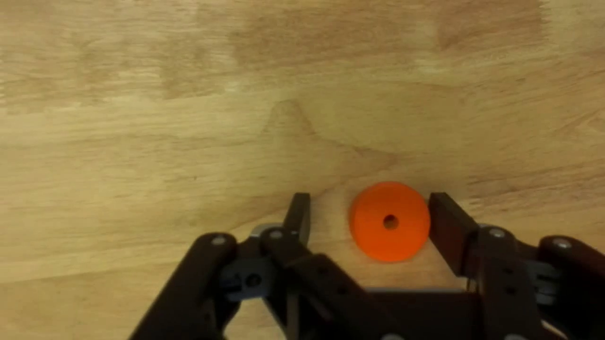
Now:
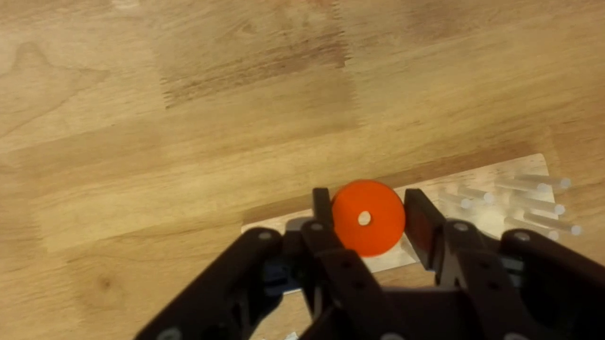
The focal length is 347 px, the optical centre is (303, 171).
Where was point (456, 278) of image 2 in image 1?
on the gripper
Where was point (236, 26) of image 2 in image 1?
[579, 117]
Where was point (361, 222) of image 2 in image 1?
moved
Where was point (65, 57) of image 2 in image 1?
[338, 128]
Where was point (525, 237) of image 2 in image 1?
on the gripper
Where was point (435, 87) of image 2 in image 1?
out of view
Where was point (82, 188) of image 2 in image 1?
hidden
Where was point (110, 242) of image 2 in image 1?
out of view
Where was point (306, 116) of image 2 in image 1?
out of view
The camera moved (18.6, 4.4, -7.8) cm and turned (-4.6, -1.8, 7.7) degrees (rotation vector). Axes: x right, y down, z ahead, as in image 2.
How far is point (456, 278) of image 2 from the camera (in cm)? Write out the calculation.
Same point in image 1: it moves with the camera, so can't triangulate
Depth ≈ 9.9 cm
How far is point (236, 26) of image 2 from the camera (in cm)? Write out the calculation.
Same point in image 1: (579, 117)
Lens distortion: small
Corrected for the turn = (579, 117) rotated by (4.6, 1.8, -7.7) degrees = (591, 47)
Parallax in x = 591 − 236 = 355 px
Pixels from centre = 591 − 303 = 288 px
Depth = (focal length × move right − pixels from centre × move ahead) ÷ parallax = (347 × 18.6 − 288 × (-7.8)) ÷ 355 = (6454.2 − (-2246.4)) ÷ 355 = 8700.6 ÷ 355 = 24.5 cm
